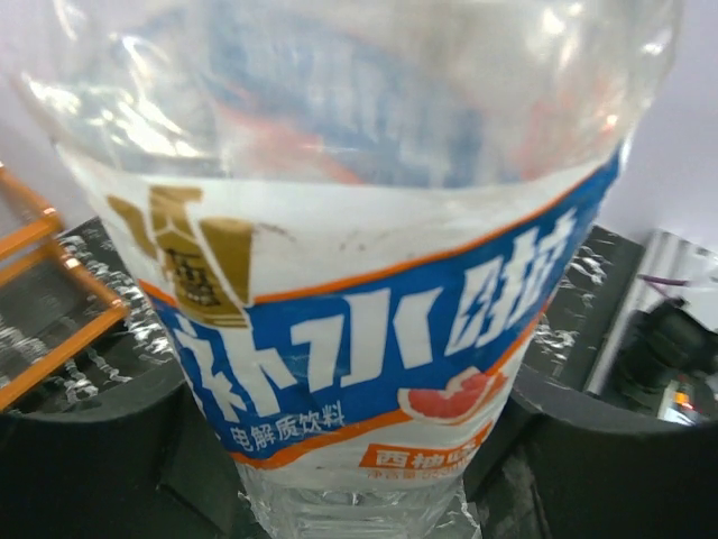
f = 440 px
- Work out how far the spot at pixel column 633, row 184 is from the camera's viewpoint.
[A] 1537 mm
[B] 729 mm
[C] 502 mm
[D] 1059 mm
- [B]
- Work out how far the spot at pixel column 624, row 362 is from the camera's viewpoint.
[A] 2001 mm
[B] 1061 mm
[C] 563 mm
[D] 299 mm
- [C]
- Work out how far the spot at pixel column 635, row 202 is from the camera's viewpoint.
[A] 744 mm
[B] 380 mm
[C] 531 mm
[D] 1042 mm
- [A]
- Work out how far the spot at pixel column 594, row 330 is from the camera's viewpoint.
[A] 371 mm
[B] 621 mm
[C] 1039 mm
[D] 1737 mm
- [B]
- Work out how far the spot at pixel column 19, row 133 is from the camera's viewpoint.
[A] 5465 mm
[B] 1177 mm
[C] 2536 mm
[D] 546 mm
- [D]
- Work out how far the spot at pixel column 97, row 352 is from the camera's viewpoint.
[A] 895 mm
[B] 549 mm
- [B]
